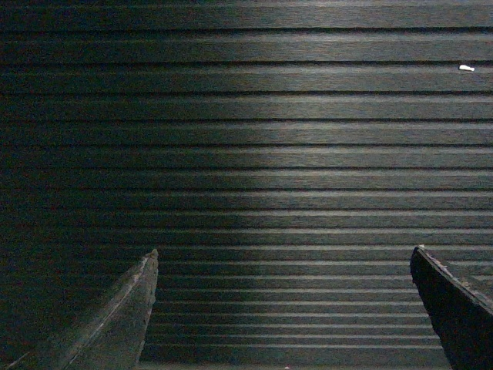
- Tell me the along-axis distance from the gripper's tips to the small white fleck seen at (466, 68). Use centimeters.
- Approximately 18.9 centimeters.
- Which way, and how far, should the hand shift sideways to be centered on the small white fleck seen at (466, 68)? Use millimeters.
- Right: 158 millimeters.
